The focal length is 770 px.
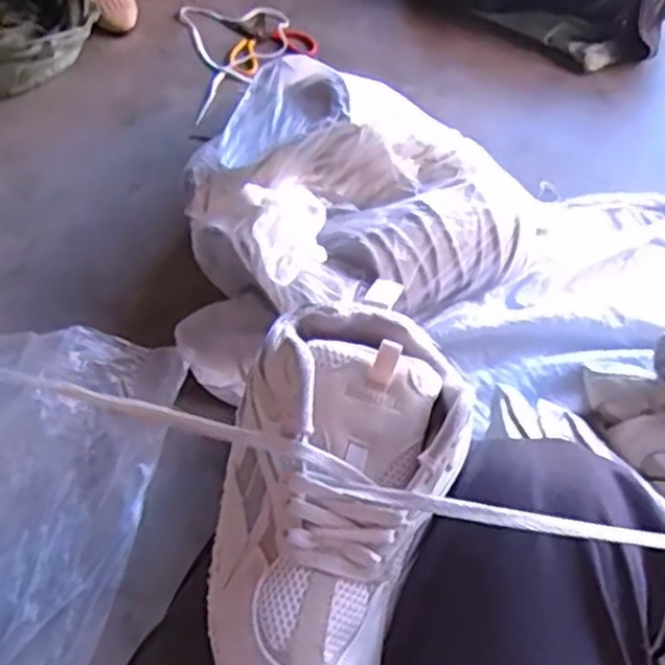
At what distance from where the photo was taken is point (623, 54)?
1.37 meters

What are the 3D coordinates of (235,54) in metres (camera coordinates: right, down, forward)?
(-0.176, -0.506, 1.389)

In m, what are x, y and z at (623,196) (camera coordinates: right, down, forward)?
(0.470, -0.221, 1.241)

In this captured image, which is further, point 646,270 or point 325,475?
point 646,270

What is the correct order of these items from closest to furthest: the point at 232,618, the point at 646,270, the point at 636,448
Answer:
the point at 232,618
the point at 636,448
the point at 646,270

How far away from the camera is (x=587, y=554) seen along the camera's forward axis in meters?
0.37

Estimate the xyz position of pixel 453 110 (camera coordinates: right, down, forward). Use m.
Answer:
(0.212, -0.390, 1.341)

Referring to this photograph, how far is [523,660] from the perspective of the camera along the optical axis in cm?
36.5

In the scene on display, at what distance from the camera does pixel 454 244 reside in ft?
3.27

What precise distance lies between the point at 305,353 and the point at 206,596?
13.7cm

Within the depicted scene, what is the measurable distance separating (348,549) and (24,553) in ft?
2.11

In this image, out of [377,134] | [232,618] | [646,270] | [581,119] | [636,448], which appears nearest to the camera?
[232,618]

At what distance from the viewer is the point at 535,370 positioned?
102.9 cm

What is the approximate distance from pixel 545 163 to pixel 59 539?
0.94 m

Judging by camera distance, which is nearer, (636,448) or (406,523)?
(406,523)

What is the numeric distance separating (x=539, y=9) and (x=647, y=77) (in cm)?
23.9

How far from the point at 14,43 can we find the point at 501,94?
87.2cm

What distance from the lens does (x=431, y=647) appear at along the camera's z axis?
38.0 cm

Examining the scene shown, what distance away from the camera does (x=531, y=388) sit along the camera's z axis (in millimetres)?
1015

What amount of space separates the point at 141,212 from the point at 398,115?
40.3 centimetres

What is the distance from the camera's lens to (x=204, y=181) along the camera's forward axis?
3.379 feet

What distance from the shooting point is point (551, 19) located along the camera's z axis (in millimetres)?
1381

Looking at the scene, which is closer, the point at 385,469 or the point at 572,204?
the point at 385,469
